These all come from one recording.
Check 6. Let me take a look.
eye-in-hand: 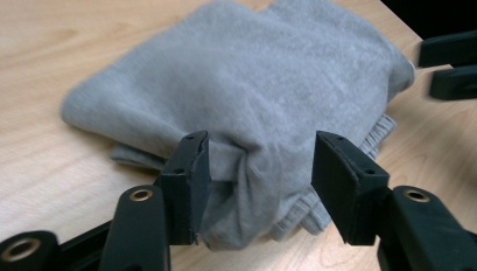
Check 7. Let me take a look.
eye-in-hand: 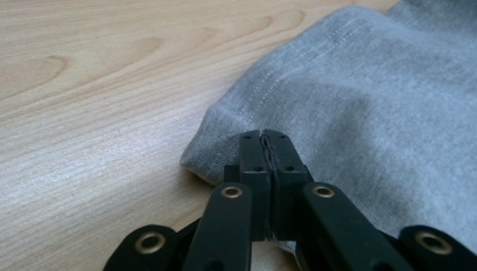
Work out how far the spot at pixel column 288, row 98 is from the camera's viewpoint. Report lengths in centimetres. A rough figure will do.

13 centimeters.

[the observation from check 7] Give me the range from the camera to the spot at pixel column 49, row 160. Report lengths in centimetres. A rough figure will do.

11 centimeters.

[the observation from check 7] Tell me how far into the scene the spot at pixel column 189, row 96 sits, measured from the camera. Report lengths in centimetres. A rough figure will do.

14 centimeters.

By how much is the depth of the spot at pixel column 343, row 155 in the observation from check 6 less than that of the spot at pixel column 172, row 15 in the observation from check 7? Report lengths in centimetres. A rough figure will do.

8 centimeters.

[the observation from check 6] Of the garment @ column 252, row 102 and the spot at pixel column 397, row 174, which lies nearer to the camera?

The garment @ column 252, row 102.

